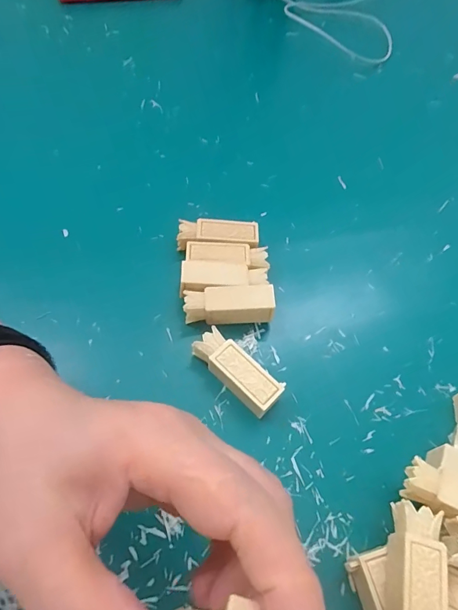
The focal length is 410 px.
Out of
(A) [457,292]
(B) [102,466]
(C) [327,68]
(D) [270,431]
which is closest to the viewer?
(B) [102,466]

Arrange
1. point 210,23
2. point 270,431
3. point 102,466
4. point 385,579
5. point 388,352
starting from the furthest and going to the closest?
1. point 210,23
2. point 388,352
3. point 270,431
4. point 385,579
5. point 102,466

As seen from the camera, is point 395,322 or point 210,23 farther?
point 210,23

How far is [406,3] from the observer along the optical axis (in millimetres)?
620

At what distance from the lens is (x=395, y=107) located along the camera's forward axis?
449 mm

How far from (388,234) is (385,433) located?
0.18 m

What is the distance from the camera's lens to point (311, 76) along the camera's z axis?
460 mm

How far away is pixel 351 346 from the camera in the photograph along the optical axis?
28.6cm

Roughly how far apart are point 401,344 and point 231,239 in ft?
0.47

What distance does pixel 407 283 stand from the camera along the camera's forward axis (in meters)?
0.32

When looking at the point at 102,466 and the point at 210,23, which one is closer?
the point at 102,466

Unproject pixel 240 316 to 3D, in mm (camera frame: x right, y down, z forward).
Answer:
(8, 8, 277)

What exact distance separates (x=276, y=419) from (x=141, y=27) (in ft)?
1.74

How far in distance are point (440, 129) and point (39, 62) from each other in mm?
486

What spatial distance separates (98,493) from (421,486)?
6.58 inches

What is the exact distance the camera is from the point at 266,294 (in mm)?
274

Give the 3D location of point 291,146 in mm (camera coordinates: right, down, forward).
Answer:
(62, -156, 397)

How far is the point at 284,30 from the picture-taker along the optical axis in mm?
531

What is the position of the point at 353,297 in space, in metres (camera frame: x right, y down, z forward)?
(0.096, -0.006, 0.310)

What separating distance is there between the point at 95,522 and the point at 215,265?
19.5 centimetres

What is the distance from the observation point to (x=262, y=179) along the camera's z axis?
1.216 ft

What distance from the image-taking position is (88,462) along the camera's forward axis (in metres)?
0.12

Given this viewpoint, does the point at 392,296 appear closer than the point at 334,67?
Yes
